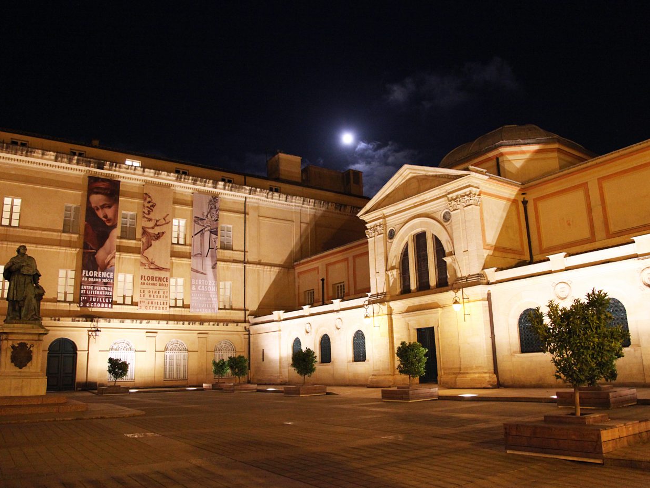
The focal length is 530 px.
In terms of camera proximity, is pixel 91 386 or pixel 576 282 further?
pixel 91 386

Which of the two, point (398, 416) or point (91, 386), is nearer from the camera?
point (398, 416)

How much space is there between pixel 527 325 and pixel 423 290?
6.06 m

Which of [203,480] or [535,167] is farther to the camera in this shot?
[535,167]

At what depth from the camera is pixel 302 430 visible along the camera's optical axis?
12039 mm

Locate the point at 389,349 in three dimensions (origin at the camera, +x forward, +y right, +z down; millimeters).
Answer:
(28578, 3493, 5736)

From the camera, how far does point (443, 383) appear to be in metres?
25.2

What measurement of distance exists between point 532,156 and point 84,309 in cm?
2938

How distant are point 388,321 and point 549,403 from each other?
13127 millimetres

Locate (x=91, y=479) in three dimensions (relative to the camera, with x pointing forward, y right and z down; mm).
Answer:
(7025, -3083, 3120)

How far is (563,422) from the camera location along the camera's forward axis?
829 cm

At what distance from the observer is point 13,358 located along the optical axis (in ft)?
55.9

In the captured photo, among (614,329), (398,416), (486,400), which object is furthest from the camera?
(486,400)

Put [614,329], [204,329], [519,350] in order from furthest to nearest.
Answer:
[204,329]
[519,350]
[614,329]

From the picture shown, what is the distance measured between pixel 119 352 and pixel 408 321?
19926mm

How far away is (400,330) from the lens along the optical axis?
1116 inches

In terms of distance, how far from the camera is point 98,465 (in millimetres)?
8014

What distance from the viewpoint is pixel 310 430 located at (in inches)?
469

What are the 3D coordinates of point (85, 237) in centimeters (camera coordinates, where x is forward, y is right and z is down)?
(3488, -1572, -43)

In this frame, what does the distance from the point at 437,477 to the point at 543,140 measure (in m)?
27.5

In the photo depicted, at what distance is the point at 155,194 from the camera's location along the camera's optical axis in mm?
38208

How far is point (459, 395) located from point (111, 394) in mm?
19753

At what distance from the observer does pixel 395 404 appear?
60.3ft
